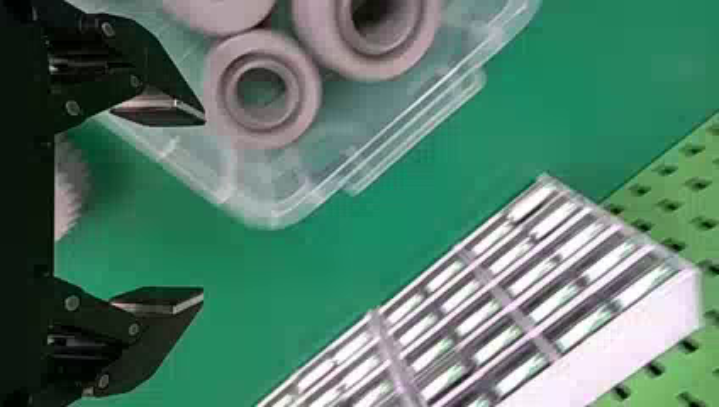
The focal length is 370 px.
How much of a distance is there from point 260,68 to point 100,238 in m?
0.25

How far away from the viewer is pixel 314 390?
54.8cm

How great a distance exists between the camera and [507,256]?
49.5 centimetres

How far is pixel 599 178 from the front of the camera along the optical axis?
588 millimetres

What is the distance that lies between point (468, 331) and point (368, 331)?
0.523 feet

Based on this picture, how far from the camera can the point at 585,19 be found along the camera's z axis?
17.17 inches

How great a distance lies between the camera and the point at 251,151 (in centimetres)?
33.4

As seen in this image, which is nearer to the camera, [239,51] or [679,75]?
[239,51]

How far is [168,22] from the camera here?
0.30m

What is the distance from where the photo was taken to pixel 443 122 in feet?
1.48

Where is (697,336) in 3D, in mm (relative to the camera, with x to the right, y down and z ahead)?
(419, 162, 452)

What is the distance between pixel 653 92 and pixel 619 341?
36.9cm

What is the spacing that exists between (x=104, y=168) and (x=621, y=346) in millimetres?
579

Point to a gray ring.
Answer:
(261, 90)

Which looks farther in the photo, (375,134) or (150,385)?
(150,385)

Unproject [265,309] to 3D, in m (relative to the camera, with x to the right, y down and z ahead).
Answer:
(-0.133, 0.143, 0.510)

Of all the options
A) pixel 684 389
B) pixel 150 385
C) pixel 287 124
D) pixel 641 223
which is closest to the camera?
pixel 287 124

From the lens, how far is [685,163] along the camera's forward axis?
0.58m
